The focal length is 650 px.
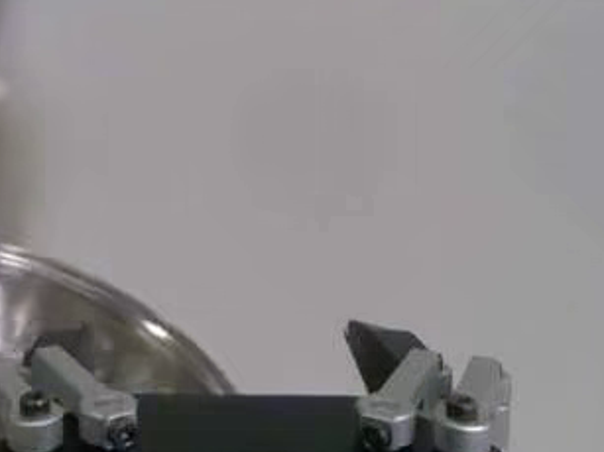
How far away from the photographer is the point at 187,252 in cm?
65.3

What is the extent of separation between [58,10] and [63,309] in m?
0.66

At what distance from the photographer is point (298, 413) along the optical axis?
6.40 inches

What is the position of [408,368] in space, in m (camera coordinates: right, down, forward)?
(0.028, 0.039, 0.186)

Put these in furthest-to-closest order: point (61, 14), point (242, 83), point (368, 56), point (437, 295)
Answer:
point (61, 14) > point (242, 83) > point (368, 56) > point (437, 295)

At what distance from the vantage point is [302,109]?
0.57 metres

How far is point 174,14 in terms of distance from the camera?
28.02 inches

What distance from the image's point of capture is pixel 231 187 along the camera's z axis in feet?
2.04

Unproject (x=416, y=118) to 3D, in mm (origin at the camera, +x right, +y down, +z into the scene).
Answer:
(83, -81, 498)

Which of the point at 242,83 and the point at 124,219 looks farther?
the point at 124,219

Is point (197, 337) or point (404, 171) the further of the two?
point (197, 337)

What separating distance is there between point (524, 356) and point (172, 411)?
323mm

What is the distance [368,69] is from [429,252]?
0.516ft

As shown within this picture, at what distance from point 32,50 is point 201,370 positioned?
757 millimetres

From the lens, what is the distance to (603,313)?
408 mm

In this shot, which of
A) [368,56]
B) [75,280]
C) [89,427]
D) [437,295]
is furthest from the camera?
[368,56]

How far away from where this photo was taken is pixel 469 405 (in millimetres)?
163

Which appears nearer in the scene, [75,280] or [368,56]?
[75,280]

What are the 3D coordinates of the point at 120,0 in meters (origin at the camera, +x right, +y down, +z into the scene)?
(-0.233, -0.290, 0.788)

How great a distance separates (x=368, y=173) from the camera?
522 millimetres

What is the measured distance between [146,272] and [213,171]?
0.14 m

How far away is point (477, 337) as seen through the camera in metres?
0.45

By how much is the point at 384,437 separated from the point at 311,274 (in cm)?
39.6
